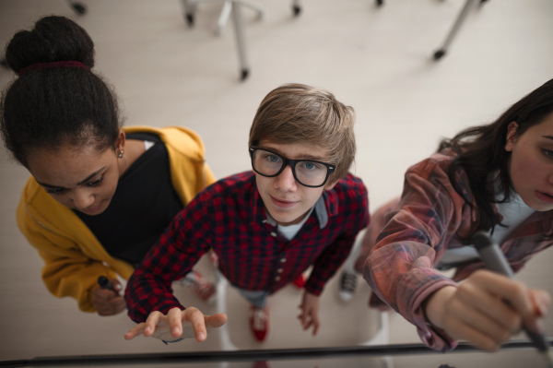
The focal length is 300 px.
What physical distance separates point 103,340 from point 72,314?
1.27 feet

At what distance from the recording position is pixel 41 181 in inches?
25.1

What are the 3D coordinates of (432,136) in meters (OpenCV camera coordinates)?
(0.71, -0.21, 1.38)

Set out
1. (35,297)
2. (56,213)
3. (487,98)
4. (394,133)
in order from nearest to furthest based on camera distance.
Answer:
1. (56,213)
2. (35,297)
3. (487,98)
4. (394,133)

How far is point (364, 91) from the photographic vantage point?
63.6 inches

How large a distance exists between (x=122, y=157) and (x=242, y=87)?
98 centimetres

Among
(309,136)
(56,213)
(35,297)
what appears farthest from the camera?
(35,297)

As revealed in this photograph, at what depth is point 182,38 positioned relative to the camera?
1.83 metres

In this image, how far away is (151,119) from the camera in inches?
60.2

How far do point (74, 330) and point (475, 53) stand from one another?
2.00m

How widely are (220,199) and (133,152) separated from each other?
327mm

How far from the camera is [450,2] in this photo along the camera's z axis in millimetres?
1894

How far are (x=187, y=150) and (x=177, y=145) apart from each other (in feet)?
0.11

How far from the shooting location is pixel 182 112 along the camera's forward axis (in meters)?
1.56

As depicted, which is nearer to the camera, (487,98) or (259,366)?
(259,366)

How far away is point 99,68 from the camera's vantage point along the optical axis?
0.81 m

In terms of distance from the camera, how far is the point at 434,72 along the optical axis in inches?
64.8

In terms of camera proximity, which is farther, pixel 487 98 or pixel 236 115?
pixel 236 115

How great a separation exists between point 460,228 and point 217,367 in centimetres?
61

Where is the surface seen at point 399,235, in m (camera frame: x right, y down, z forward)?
(0.24, 0.10, 0.60)

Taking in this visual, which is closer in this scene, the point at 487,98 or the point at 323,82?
the point at 487,98

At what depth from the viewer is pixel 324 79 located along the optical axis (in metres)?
1.67

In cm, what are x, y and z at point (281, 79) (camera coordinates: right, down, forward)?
(3, -57, 167)
